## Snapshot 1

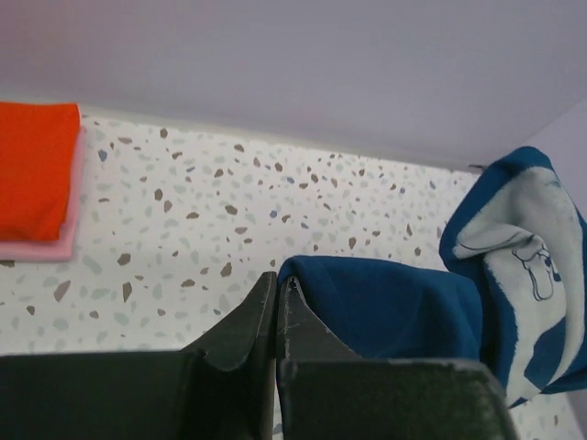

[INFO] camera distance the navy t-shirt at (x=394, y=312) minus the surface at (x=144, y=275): -0.328 meters.
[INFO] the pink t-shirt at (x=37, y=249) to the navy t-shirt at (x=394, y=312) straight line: 0.461 meters.
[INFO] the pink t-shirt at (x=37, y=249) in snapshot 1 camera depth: 0.436 meters.
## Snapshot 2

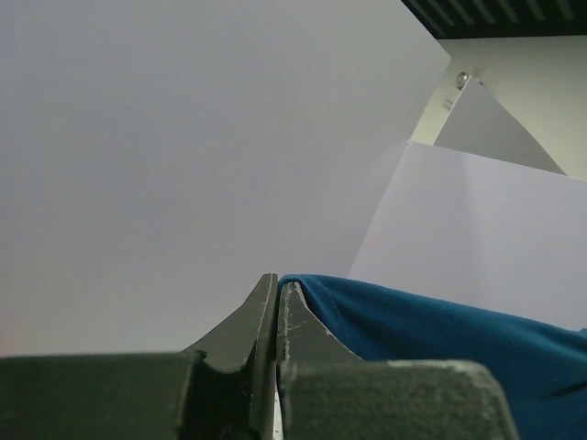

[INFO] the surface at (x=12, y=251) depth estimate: 0.618 meters.
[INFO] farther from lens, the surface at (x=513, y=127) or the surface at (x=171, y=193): The surface at (x=513, y=127).
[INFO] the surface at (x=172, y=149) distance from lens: 0.684 meters.
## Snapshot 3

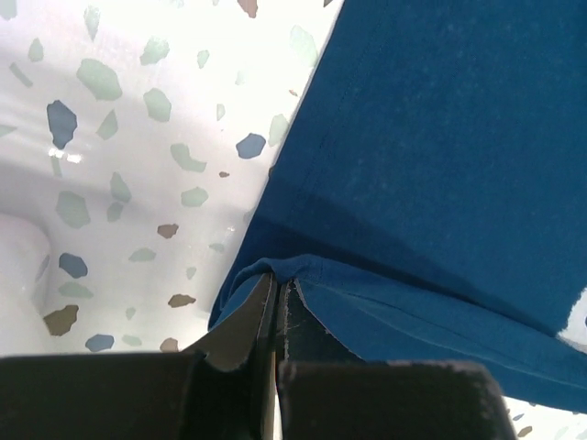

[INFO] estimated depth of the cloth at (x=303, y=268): 0.214 meters.
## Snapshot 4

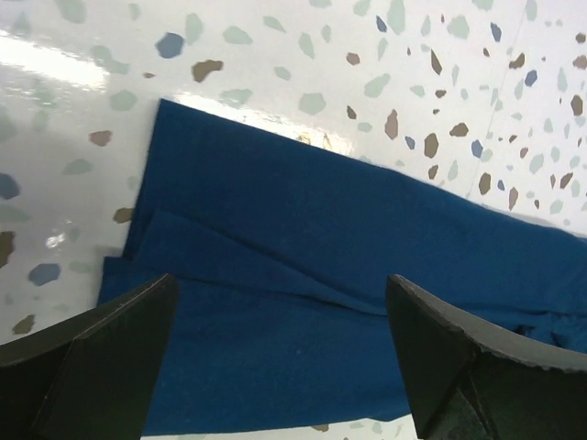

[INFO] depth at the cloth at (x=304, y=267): 0.254 meters.
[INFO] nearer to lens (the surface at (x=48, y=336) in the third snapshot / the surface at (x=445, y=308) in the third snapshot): The surface at (x=48, y=336) in the third snapshot.
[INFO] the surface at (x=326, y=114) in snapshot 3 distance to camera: 0.188 meters.
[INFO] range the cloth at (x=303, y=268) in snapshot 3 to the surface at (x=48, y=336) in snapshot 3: 0.149 meters.
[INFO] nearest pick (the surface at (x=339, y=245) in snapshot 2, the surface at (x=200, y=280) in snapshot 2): The surface at (x=200, y=280) in snapshot 2.
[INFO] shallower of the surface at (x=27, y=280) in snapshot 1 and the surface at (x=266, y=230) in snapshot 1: The surface at (x=27, y=280) in snapshot 1.
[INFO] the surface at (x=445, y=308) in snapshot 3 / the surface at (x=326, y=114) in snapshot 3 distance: 0.159 meters.
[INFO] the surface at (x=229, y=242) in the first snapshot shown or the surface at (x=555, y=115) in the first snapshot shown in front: The surface at (x=229, y=242) in the first snapshot shown.
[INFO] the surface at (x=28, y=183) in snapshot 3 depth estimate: 0.171 meters.
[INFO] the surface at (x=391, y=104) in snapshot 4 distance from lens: 0.258 meters.
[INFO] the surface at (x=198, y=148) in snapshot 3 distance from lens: 0.181 meters.
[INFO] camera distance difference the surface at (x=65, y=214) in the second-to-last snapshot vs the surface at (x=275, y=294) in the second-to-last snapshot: 0.062 meters.
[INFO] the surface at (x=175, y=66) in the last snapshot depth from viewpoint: 0.200 meters.
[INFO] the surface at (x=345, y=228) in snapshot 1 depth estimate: 0.641 meters.
